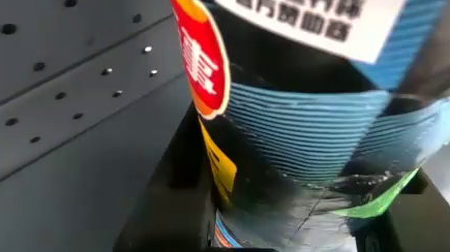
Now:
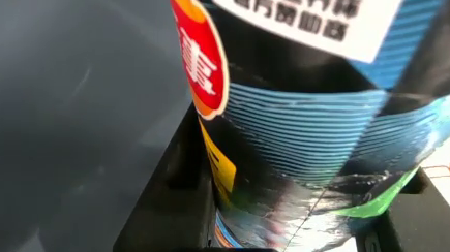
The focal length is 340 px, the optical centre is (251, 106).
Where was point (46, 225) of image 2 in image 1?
out of view
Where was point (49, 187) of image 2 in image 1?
out of view
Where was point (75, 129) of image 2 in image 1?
out of view
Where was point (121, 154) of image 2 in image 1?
out of view
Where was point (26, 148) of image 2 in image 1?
out of view
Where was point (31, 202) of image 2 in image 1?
out of view
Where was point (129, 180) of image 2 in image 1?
out of view
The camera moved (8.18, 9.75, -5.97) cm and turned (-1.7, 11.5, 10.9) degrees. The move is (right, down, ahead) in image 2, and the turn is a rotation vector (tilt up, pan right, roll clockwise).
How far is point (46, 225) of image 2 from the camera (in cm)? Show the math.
In image 1: out of view, so can't triangulate
Estimated depth ≈ 18.9 cm
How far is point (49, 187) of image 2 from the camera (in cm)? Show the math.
In image 1: out of view, so can't triangulate
Estimated depth ≈ 19.9 cm
